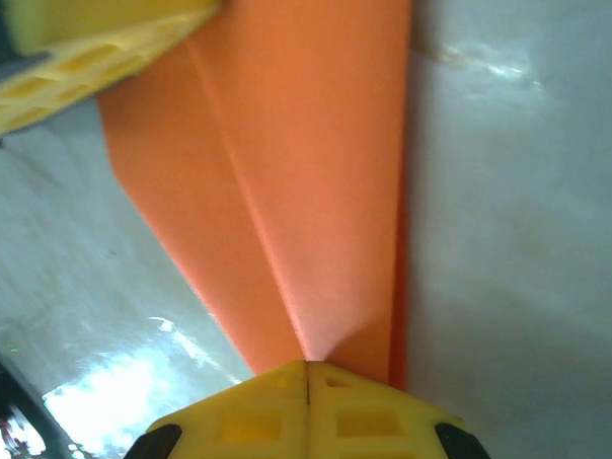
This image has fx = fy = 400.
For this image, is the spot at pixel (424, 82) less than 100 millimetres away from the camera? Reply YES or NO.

YES

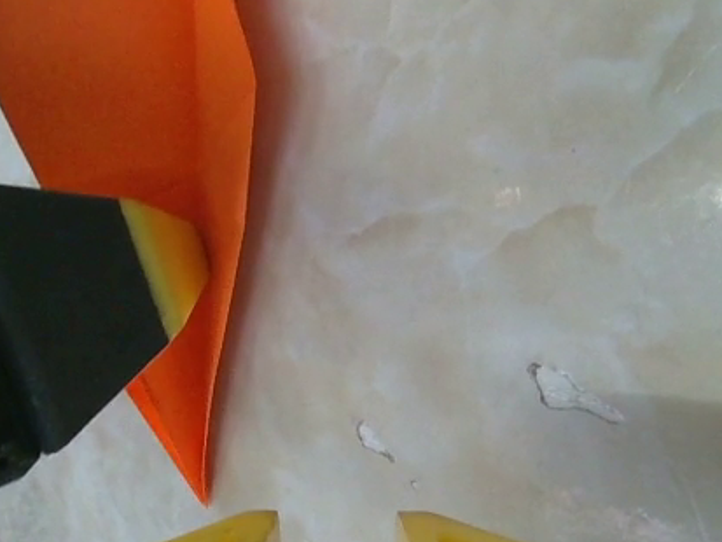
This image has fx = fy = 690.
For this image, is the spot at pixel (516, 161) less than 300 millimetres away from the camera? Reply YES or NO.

YES

